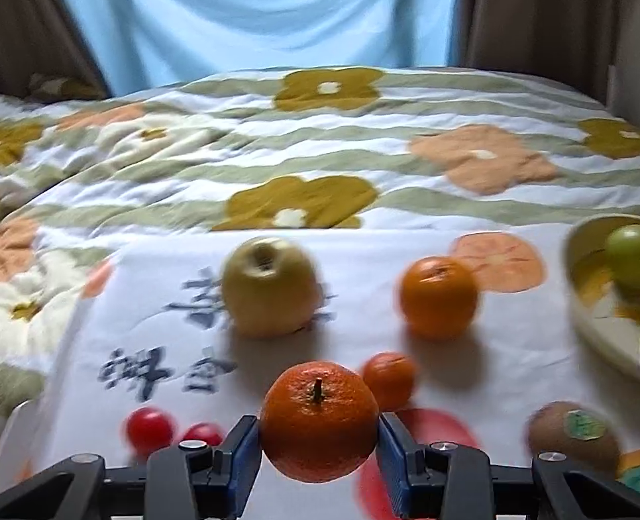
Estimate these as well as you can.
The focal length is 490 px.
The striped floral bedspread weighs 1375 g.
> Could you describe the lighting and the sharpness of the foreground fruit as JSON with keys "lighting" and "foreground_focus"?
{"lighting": "soft indoor light with shadows", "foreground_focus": "fairly sharp"}
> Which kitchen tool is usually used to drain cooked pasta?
A colander
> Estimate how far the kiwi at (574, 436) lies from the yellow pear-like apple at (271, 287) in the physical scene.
The actual distance between the yellow pear-like apple at (271, 287) and the kiwi at (574, 436) is close to 20.6 centimeters.
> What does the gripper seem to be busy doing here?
It seems to be picking up or moving a piece of orange citrus fruit.
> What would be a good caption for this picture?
A gripper holds an orange fruit above a white cloth scattered with other fruit.
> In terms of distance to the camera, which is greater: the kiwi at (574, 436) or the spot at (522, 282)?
Comparing how far the kiwi at (574, 436) and the spot at (522, 282) are from the camera, the farther is the spot at (522, 282).
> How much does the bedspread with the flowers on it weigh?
1375 g
